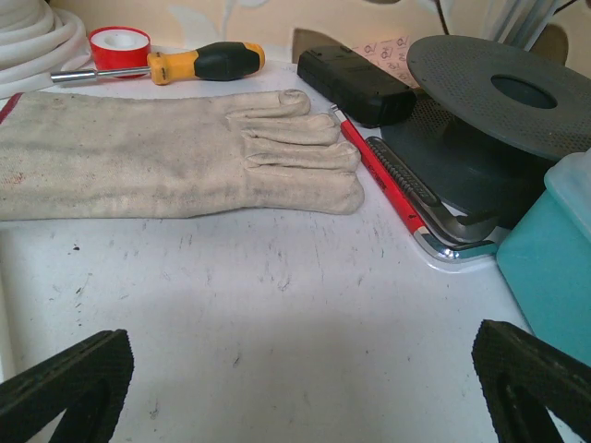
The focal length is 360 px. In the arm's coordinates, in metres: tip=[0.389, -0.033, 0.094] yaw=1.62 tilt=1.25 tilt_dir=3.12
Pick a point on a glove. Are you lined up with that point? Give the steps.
Glove: at (83, 156)
Spot straight below the gripper: (259, 427)
Gap right in the image ≈ -0.123 m
Gap up in the image ≈ 0.139 m
Image right, in the arm's axes = (cos(yaw), sin(yaw)) = (cos(1.62), sin(1.62)) = (-0.049, 0.999)
Image up, in the arm's axes = (-sin(yaw), cos(yaw)) = (-0.999, -0.049)
Move = gap right × image right + gap up × image up = -0.123 × (-0.049, 0.999) + 0.139 × (-0.999, -0.049) = (-0.133, -0.130) m
New position = tip + move = (0.389, -0.033) + (-0.133, -0.130) = (0.256, -0.163) m
Length of the move = √((-0.133)² + (-0.130)²) = 0.186 m
Lined up (within 0.02 m)? 0.186 ≥ 0.02, so no
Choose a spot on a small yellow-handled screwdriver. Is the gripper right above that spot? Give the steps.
Small yellow-handled screwdriver: at (223, 60)
Spot straight below the gripper: (259, 427)
Gap right in the image ≈ -0.059 m
Gap up in the image ≈ 0.290 m
Image right, in the arm's axes = (cos(yaw), sin(yaw)) = (cos(1.62), sin(1.62)) = (-0.049, 0.999)
Image up, in the arm's axes = (-sin(yaw), cos(yaw)) = (-0.999, -0.049)
Move = gap right × image right + gap up × image up = -0.059 × (-0.049, 0.999) + 0.290 × (-0.999, -0.049) = (-0.287, -0.073) m
New position = tip + move = (0.389, -0.033) + (-0.287, -0.073) = (0.102, -0.106) m
Length of the move = √((-0.287)² + (-0.073)²) = 0.296 m
Lined up (within 0.02 m)? 0.296 ≥ 0.02, so no
